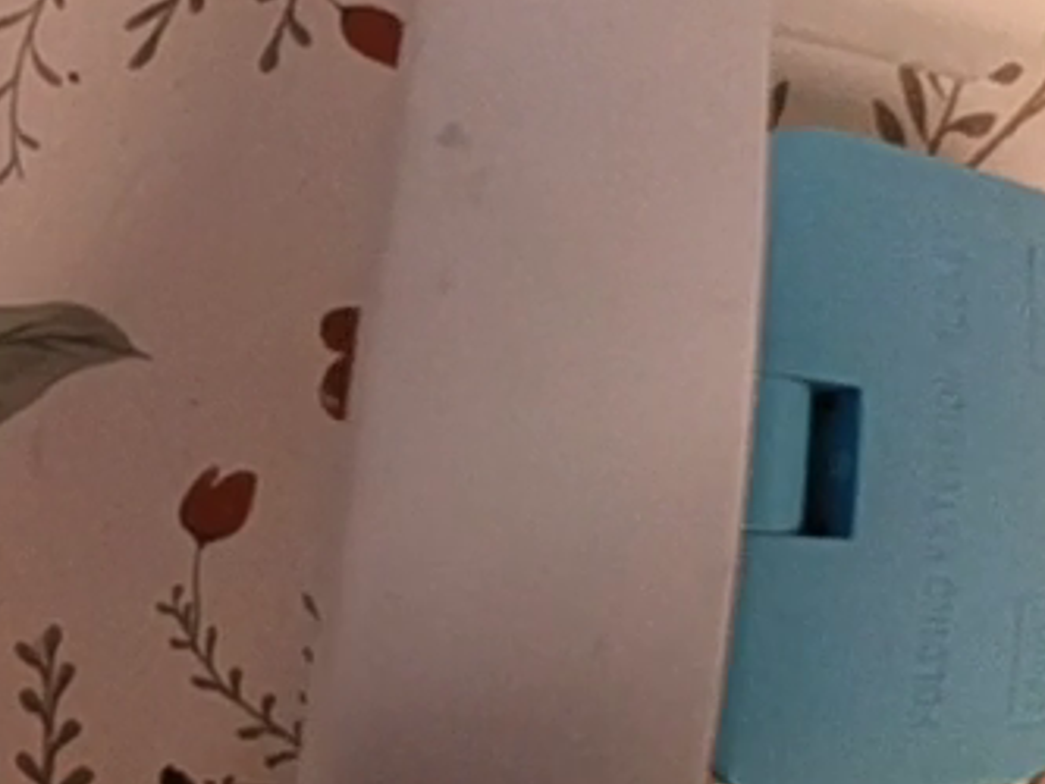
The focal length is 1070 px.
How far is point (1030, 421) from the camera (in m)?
0.099
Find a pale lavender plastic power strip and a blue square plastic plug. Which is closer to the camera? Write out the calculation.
Pale lavender plastic power strip: at (519, 678), depth ~ 6.5 cm
Blue square plastic plug: at (936, 440), depth ~ 9.6 cm
Depths: 6.5 < 9.6
Answer: pale lavender plastic power strip
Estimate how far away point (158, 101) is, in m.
0.113
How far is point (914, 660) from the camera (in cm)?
9.2
